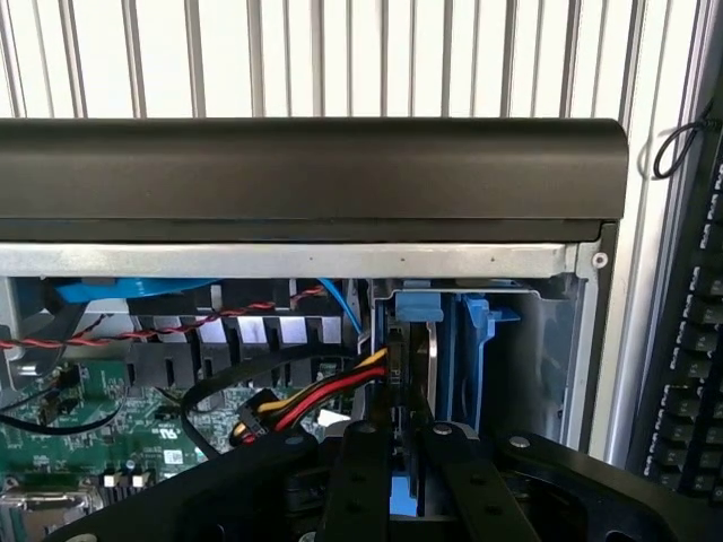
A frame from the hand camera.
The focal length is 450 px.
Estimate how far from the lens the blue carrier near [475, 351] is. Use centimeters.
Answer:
Roughly 19.0 centimeters.
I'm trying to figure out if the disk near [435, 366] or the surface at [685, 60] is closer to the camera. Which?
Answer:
The disk near [435, 366].
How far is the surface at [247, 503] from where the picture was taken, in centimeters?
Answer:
Roughly 9.0 centimeters.
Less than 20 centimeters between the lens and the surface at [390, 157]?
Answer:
Yes.
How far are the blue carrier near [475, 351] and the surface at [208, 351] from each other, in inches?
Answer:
Roughly 5.3 inches.
